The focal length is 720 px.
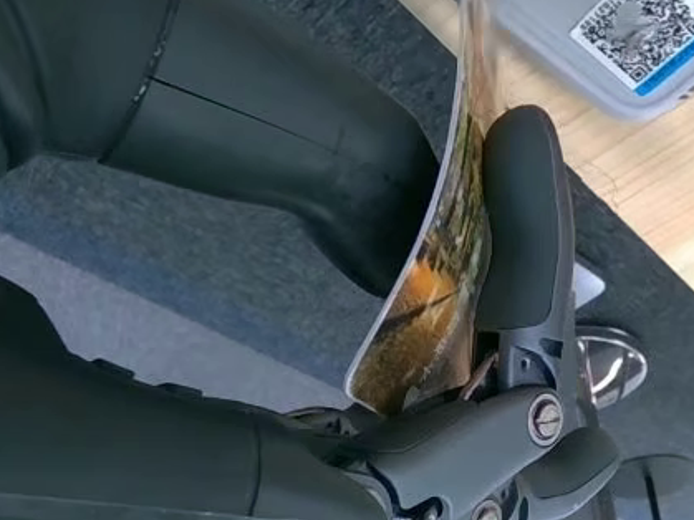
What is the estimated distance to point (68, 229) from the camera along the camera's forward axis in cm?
139.6

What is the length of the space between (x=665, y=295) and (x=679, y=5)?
55.51 inches

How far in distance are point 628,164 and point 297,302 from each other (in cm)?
131.6

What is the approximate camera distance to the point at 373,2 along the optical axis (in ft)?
3.283

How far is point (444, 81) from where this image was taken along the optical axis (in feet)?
3.544

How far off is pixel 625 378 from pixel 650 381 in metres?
0.108

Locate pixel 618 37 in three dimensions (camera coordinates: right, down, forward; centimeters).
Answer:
(6.1, -5.1, 15.5)

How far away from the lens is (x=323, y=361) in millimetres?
1675

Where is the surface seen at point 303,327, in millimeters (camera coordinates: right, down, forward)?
(-85, 145, 1574)

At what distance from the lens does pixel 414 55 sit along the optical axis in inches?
41.43

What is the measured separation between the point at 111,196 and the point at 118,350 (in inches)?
19.26

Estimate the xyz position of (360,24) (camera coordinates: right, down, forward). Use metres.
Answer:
(0.023, -0.333, 1.024)

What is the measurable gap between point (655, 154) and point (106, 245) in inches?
52.39

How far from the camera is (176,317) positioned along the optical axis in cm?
158.2

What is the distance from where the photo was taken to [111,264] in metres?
1.464

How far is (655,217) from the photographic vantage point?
22.3 centimetres

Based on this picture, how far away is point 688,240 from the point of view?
0.754ft
